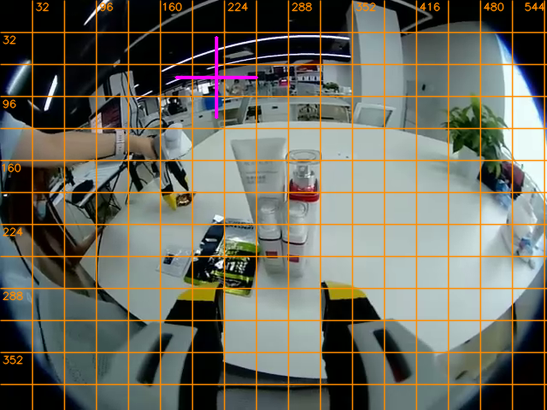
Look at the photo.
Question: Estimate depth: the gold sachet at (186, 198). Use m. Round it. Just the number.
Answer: 0.44

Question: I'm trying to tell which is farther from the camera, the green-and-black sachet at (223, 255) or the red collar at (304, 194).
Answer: green-and-black sachet

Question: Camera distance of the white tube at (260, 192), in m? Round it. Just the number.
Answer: 0.21

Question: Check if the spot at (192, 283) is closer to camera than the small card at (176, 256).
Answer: yes

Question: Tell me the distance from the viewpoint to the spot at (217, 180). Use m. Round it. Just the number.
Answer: 0.51

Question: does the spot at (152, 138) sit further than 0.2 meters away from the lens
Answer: yes

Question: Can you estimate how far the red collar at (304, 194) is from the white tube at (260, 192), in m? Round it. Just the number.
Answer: 0.05

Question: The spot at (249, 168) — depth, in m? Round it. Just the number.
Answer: 0.20

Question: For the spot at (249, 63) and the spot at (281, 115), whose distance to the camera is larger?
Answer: spot at (249, 63)

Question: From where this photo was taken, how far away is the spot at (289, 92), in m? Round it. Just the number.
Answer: 4.02

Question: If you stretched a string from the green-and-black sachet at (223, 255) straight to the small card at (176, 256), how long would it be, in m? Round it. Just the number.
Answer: 0.10

